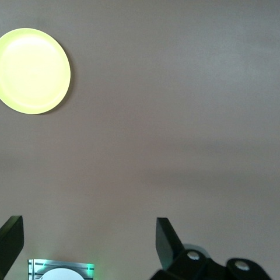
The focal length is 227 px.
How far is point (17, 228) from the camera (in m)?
0.14
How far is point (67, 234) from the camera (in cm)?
63.1
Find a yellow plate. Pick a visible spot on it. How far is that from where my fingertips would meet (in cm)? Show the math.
Where the fingertips would meet: pixel (92, 222), depth: about 16.4 cm
Yellow plate: pixel (29, 71), depth: about 51.3 cm
Ahead = object depth - fingertip depth = 51.3 - 16.4 = 34.9 cm
Right of the fingertips: about -16.6 cm
Down from the fingertips: about -21.8 cm
Total distance = sqrt(ahead^2 + right^2 + down^2) = sqrt(34.9^2 + (-16.6)^2 + (-21.8)^2) = 44.4 cm
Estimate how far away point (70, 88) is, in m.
0.53
